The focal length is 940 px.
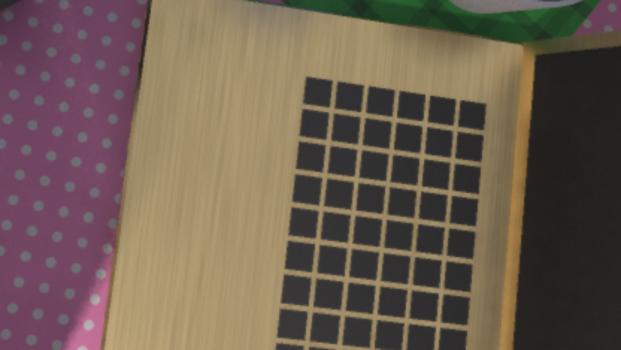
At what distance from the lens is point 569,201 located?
0.548 meters

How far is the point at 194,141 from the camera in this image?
53.1 centimetres

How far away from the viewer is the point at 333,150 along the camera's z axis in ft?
1.809

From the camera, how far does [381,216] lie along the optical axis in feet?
1.831

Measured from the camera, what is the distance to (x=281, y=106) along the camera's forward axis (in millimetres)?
545

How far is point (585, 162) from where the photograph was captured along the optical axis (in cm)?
54.3
